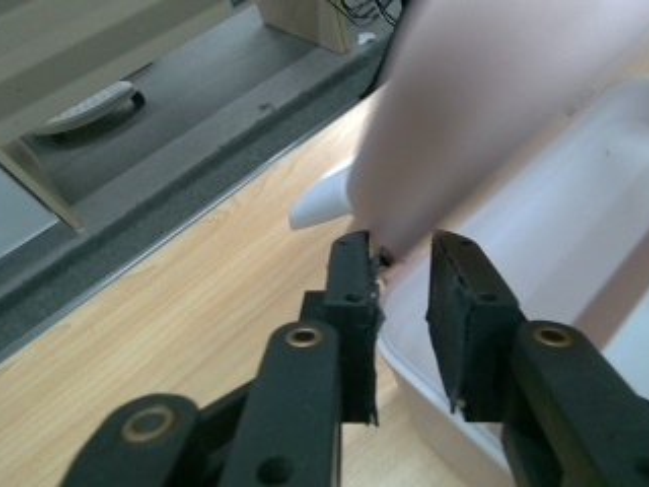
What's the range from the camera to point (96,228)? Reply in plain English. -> Depth: 1.41 m.
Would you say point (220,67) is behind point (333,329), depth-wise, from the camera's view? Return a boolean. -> True
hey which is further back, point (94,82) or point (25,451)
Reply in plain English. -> The farther one is point (94,82).
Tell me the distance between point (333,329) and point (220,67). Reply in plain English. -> Around 1.97 m.
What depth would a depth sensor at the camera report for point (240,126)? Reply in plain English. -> 1.55 m or so.
